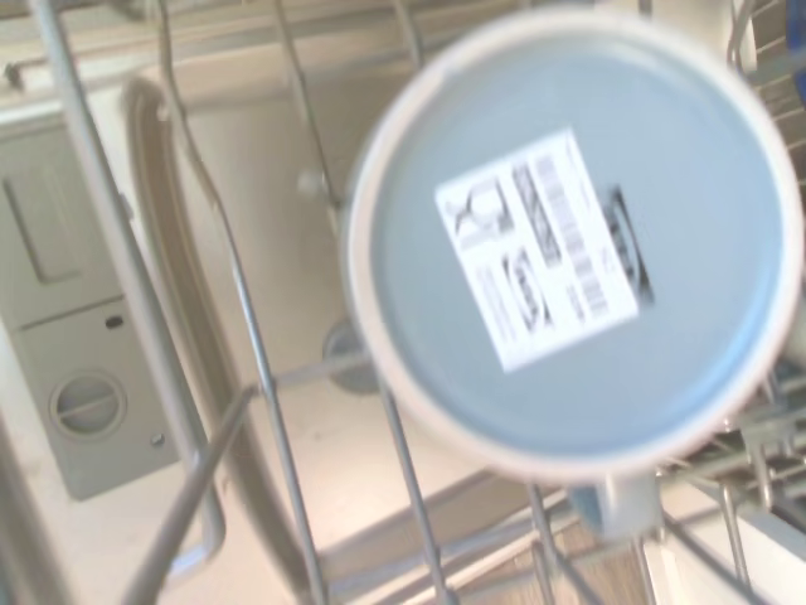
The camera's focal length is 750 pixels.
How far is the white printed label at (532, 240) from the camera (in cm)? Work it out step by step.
Physical size: about 3.3 cm
Endpoints: (500, 159), (573, 340)
Apparent size = sqrt((573 - 500)^2 + (340 - 159)^2) = 195 px
Distance from the camera = focal length * physical size / apparent size = 750 * 3.3 / 195 = 12.7 cm
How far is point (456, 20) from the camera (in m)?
0.514
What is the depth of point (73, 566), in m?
0.426
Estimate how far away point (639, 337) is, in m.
0.129
